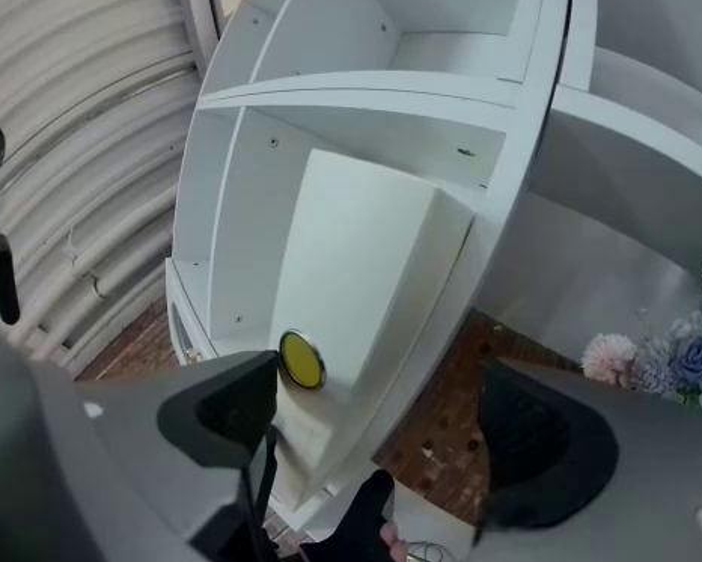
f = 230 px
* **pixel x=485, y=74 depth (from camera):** 23.1 cm
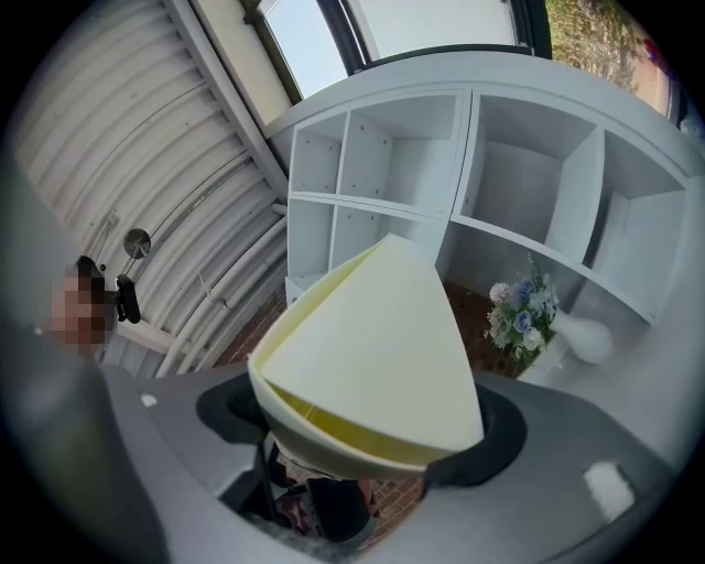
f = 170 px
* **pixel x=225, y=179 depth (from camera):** 107.3 cm
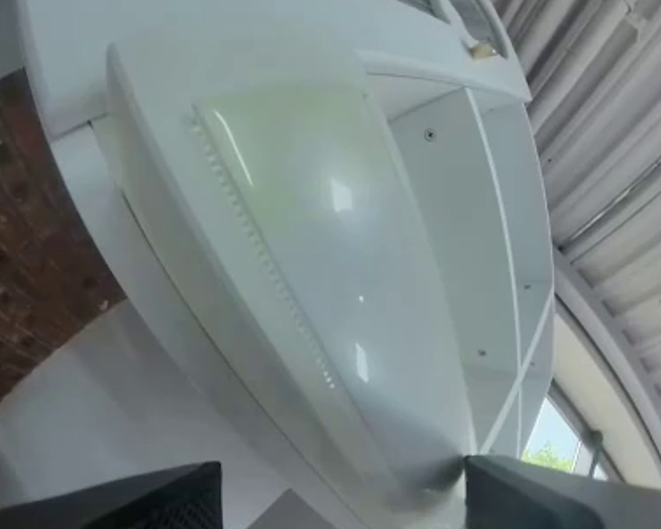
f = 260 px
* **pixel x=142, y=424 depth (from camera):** 47.8 cm
